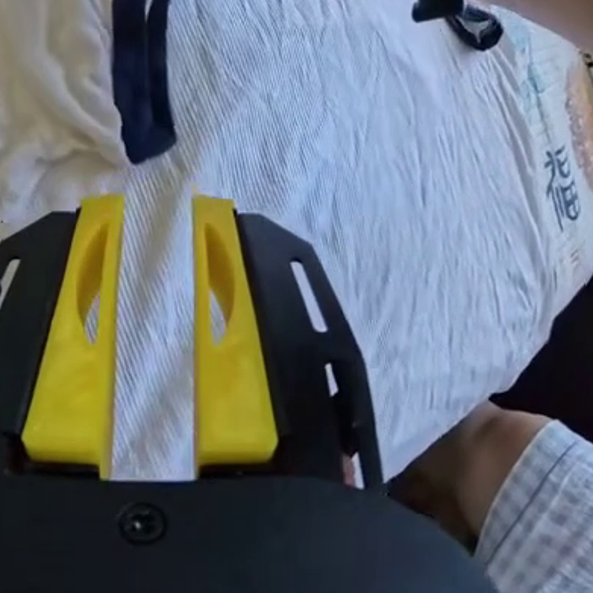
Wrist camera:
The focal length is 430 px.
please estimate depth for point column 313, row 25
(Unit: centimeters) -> It's about 22.0 centimeters away.
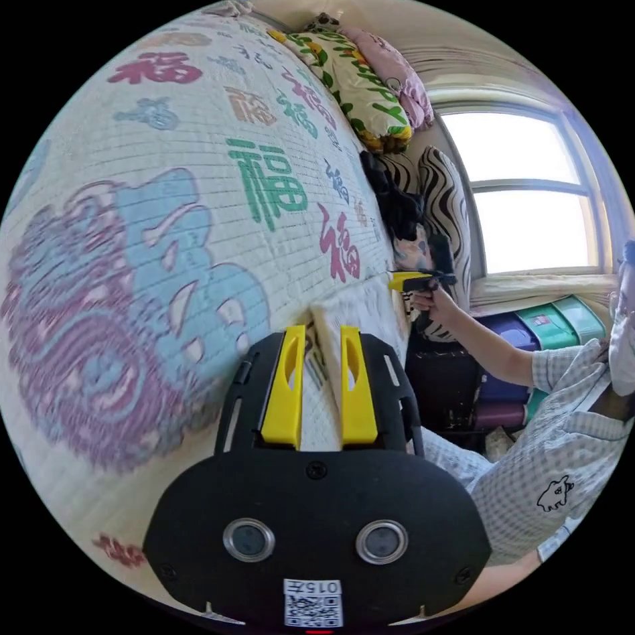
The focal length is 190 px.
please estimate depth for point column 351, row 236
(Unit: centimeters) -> It's about 27.7 centimeters away.
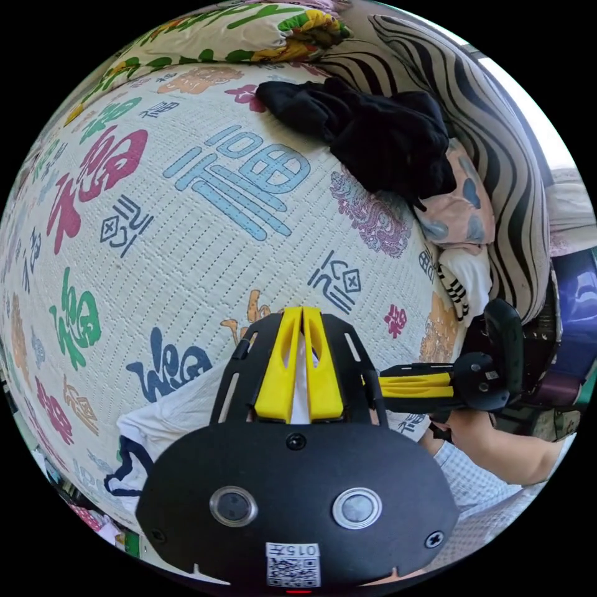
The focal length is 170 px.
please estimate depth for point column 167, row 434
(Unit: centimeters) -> It's about 10.3 centimeters away.
